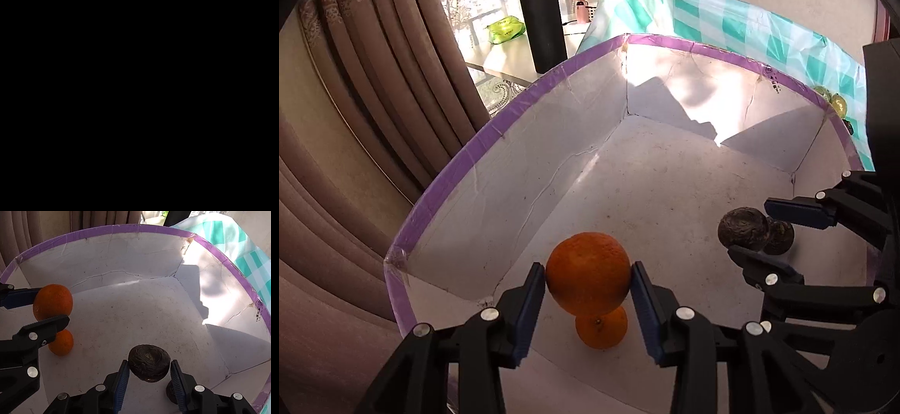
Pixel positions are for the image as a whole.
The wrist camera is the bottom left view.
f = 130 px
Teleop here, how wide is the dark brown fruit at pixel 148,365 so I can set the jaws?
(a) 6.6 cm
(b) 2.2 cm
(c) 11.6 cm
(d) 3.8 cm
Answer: (d)
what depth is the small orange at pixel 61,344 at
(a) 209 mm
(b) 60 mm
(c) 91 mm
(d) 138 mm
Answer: (d)
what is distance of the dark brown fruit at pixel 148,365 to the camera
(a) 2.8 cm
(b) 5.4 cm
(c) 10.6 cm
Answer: (c)
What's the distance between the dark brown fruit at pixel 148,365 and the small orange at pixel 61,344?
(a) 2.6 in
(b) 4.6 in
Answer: (b)
